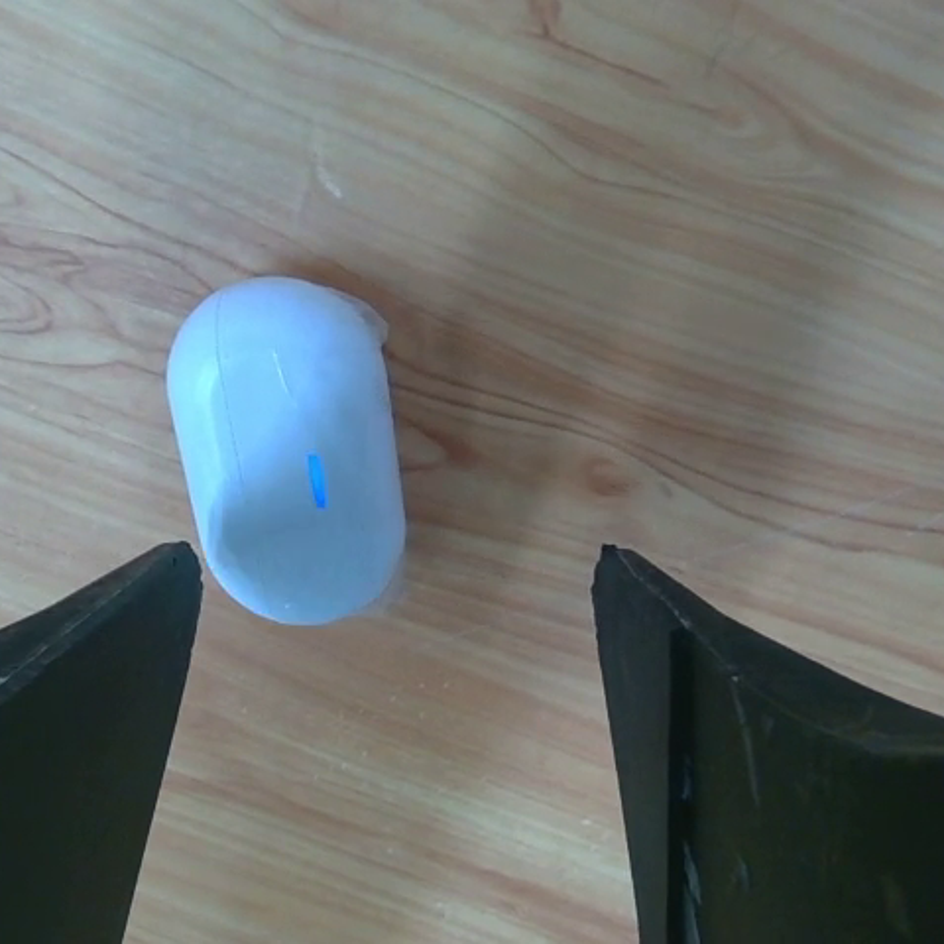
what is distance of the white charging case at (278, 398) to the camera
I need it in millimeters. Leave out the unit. 145
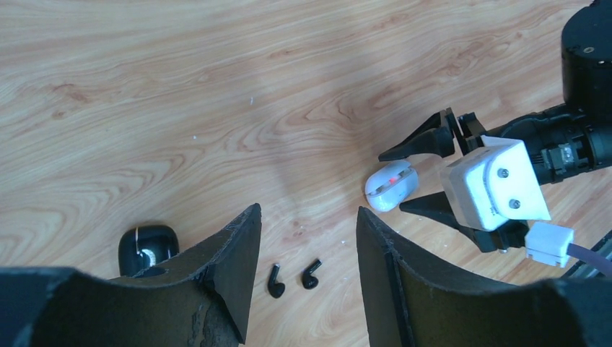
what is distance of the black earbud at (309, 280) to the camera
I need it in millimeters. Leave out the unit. 313
